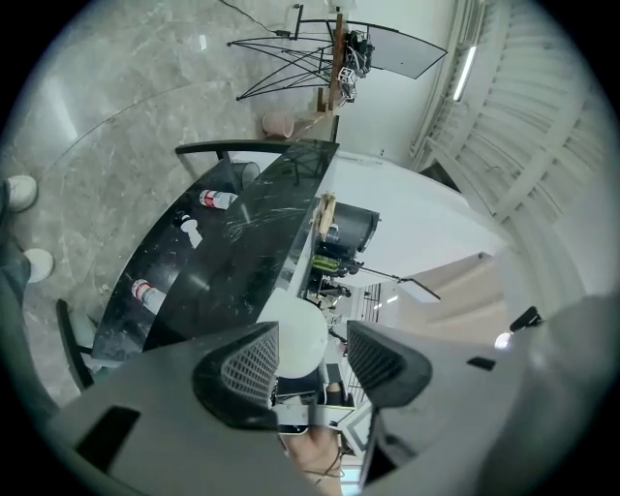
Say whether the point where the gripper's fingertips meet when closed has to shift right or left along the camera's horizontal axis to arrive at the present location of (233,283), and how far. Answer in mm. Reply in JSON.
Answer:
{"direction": "left", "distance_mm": 113}

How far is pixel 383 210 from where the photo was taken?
3.685ft

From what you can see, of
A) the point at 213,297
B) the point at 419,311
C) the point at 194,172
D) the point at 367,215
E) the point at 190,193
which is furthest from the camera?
the point at 419,311

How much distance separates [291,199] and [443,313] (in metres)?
6.725

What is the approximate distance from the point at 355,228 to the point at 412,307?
5.869 metres

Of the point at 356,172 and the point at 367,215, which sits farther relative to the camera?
the point at 367,215

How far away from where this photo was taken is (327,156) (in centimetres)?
40.0

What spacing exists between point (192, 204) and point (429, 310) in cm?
712.3

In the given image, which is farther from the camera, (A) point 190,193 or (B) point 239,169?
(B) point 239,169

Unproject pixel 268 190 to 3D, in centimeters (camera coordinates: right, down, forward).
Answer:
(-9.1, -12.9, 29.0)

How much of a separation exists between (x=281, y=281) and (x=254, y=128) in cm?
163.9

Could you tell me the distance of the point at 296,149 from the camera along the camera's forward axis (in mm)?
422

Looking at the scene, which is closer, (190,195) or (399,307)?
(190,195)

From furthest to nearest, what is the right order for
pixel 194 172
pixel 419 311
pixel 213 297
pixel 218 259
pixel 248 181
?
pixel 419 311
pixel 248 181
pixel 194 172
pixel 218 259
pixel 213 297

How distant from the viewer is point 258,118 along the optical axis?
1.121 m

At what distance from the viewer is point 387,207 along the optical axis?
1078 millimetres

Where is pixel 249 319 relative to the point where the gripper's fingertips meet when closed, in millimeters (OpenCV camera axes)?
(-83, 28, 48)

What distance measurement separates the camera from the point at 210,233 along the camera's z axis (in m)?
0.223

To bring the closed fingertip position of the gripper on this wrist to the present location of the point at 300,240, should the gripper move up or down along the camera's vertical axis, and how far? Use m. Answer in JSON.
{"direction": "up", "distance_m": 0.072}

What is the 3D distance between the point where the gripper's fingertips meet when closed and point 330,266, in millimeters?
618

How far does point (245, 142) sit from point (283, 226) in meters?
0.542

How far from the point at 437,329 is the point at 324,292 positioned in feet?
17.770

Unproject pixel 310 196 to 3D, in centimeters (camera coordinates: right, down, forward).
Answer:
(-0.3, -11.1, 28.3)

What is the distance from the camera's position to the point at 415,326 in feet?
15.806

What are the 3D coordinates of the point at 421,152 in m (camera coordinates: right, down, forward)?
(2.816, -2.533, 2.804)

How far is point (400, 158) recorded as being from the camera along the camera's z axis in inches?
140.75

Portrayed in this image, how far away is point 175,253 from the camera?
46.5 cm
